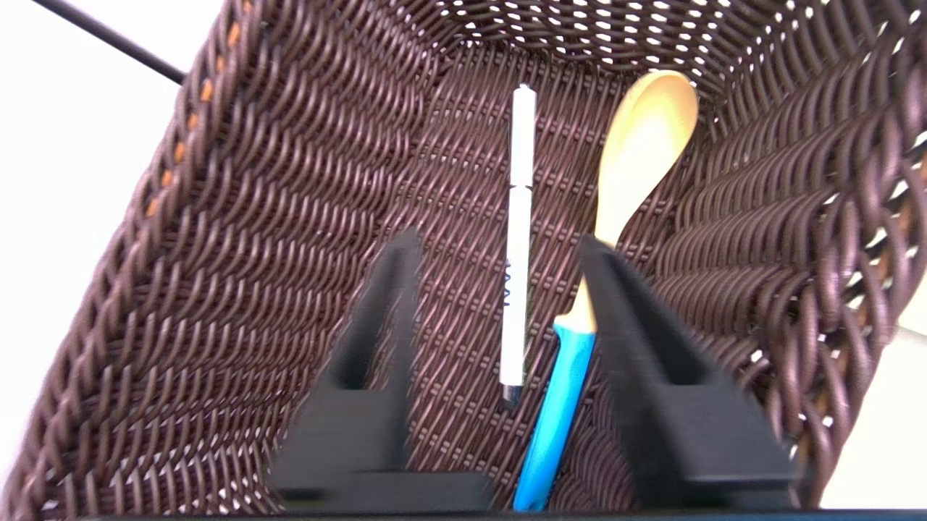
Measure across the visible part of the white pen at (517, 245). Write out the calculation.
Actual span ≈ 14.5 cm
Edges: (510, 407), (525, 84)
Span in the image = √((525 − 510)² + (407 − 84)²) = 323 px
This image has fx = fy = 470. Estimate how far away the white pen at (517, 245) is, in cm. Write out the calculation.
Distance = focal length × actual span ÷ span in the image = 470 × 14.5 ÷ 323 = 21.1 cm
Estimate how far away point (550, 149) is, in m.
0.210
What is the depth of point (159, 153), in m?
0.147
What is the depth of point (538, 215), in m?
0.207
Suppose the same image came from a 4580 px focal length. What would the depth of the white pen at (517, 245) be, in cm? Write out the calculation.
Distance = focal length × actual span ÷ span in the image = 4580 × 14.5 ÷ 323 = 205.6 cm
